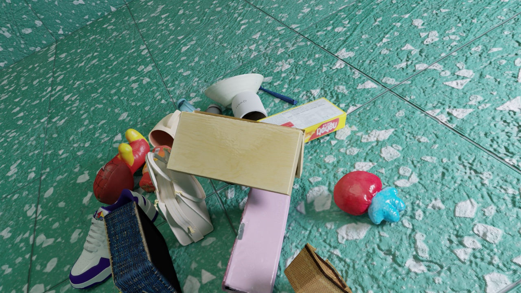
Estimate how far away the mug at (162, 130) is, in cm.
107.5
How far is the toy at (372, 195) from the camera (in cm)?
70.3
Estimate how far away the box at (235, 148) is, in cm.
76.7
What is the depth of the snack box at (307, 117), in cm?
88.0
